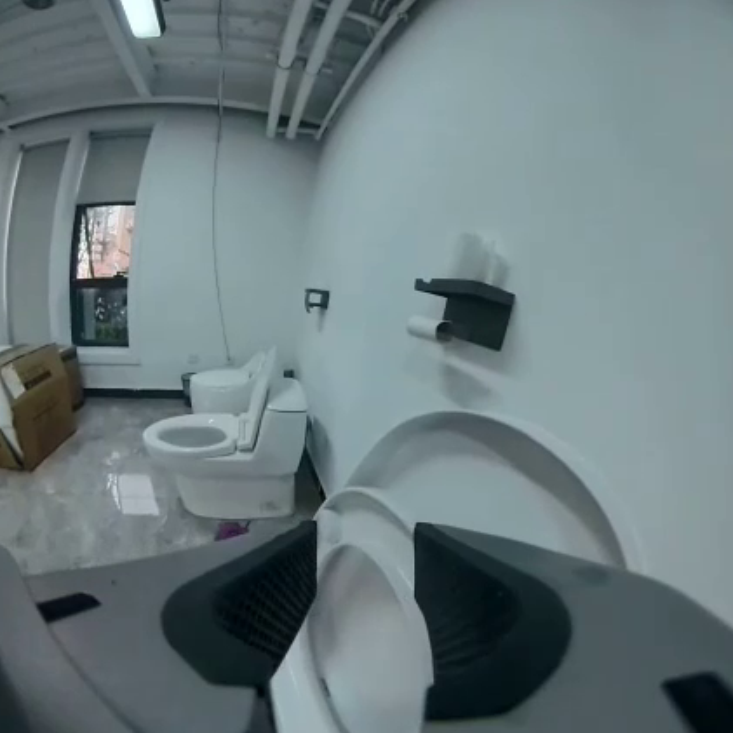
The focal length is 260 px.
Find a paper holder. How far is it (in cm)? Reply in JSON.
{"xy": [467, 310], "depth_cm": 48.2}
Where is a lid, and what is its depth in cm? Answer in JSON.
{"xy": [538, 470], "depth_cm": 17.7}
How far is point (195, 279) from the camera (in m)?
2.040
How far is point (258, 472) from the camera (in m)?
1.115
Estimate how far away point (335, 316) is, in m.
1.283
